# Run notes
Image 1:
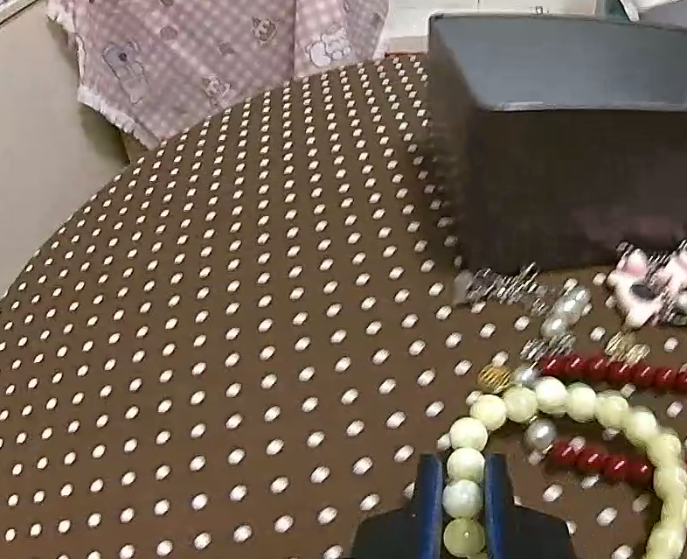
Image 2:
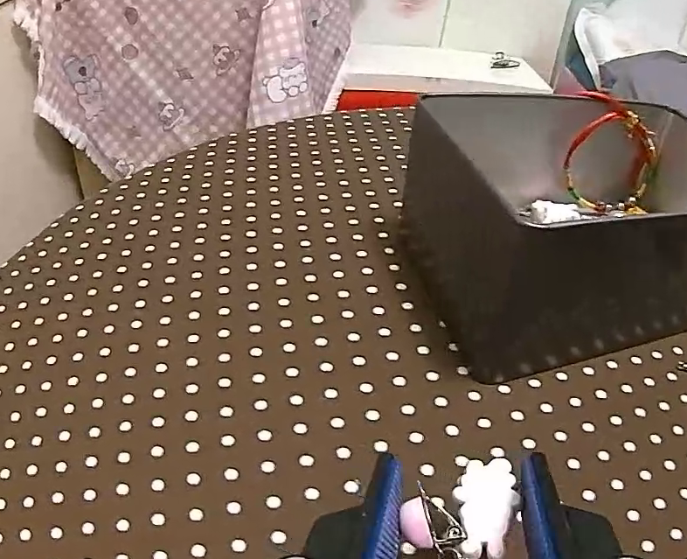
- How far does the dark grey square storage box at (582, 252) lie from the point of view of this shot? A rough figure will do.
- 151 millimetres
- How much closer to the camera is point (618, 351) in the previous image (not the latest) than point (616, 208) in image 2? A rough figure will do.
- 100 millimetres
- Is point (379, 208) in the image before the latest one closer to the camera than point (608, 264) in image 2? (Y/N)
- N
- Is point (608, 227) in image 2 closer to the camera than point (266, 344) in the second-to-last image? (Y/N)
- Y
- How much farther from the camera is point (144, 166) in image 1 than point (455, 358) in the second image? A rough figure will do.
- 86 millimetres
